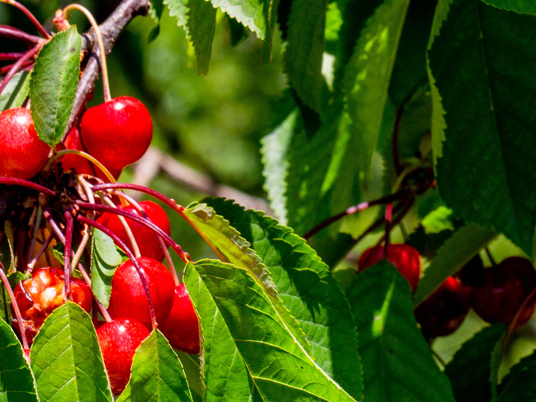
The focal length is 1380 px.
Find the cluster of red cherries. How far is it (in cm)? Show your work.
Pixel: (125, 224)
Endpoints: (26, 107), (125, 386)
Size in the image = sqrt((125 - 26)**2 + (386 - 107)**2) = 296 px
Actual size ~ 8.9 cm
Depth = focal length * actual size / size in the image = 1380 * 8.9 / 296 = 41.5 cm
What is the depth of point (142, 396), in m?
0.374
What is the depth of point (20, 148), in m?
0.417
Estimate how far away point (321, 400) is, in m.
0.391
